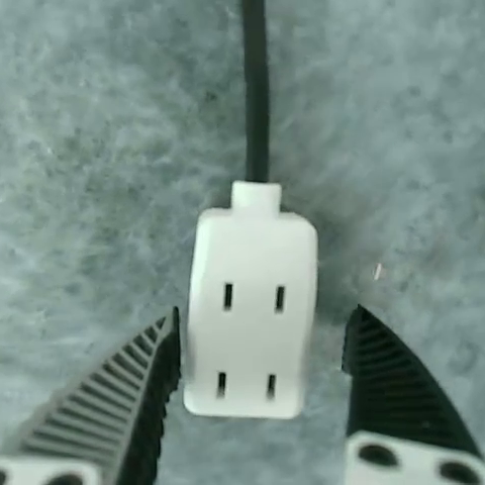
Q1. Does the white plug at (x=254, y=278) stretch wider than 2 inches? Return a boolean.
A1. false

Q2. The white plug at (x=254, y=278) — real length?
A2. roughly 2.2 inches

